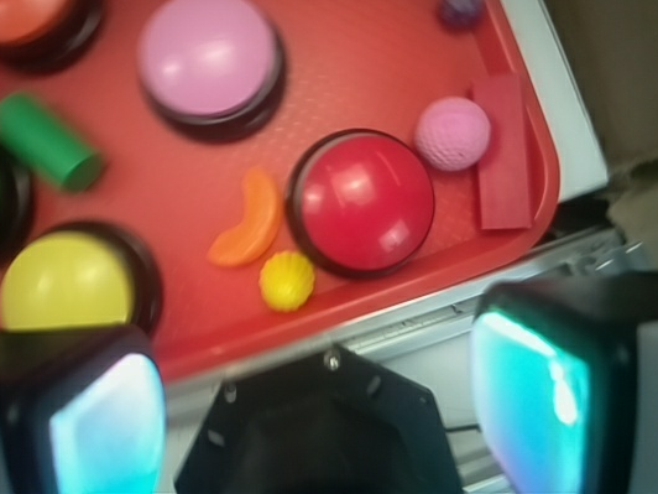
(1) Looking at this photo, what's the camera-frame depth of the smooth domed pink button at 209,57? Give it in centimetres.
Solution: about 22 cm
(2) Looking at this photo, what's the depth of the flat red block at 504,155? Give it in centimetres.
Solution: about 24 cm
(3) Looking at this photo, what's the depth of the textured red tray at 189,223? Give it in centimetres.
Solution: about 24 cm
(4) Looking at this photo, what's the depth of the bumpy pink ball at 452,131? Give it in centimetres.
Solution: about 22 cm
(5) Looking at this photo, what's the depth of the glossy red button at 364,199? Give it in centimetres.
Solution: about 21 cm
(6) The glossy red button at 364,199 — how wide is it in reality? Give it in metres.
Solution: about 0.08 m
